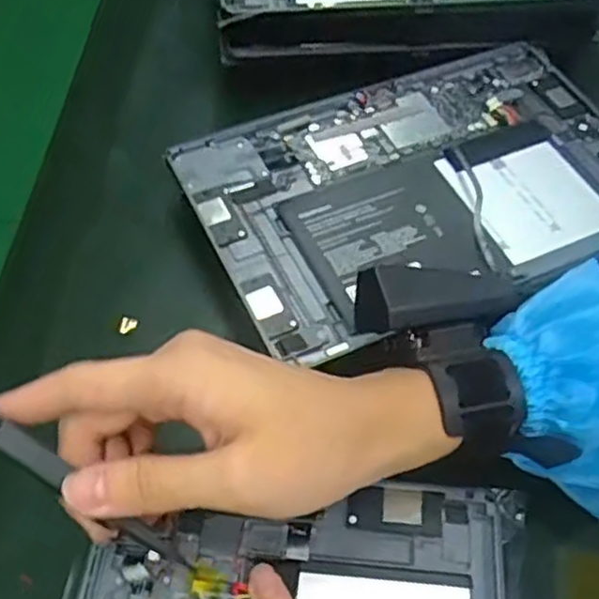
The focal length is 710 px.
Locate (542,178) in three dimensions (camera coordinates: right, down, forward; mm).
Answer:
(141, -70, 419)

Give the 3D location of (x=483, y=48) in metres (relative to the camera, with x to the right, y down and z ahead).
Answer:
(0.122, -0.167, 0.487)

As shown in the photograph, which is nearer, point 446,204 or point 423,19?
point 446,204

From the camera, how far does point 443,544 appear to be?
0.29m

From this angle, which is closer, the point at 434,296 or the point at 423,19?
the point at 434,296

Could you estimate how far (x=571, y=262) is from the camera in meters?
0.38

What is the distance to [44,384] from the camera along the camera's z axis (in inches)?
10.08

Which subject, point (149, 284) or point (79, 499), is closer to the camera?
point (79, 499)

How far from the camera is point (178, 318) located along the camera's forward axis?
1.272 feet

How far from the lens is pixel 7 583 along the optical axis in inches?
11.89

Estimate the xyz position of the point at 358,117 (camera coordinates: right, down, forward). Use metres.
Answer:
(0.036, -0.112, 0.449)

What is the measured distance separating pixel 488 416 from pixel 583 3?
0.34 meters

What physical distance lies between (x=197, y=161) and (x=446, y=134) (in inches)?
5.93

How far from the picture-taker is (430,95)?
46.2 centimetres

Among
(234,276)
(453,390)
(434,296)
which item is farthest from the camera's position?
(234,276)

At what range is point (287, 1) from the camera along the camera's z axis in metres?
0.48

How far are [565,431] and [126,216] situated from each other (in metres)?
0.28

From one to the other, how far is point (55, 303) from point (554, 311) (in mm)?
262

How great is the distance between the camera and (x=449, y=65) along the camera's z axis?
47.4 cm

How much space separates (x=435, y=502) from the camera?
300 millimetres

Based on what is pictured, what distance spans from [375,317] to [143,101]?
0.880 feet

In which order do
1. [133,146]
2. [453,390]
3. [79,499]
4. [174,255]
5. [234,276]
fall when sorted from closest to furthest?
[79,499] < [453,390] < [234,276] < [174,255] < [133,146]

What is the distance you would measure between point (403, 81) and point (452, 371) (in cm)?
24.3
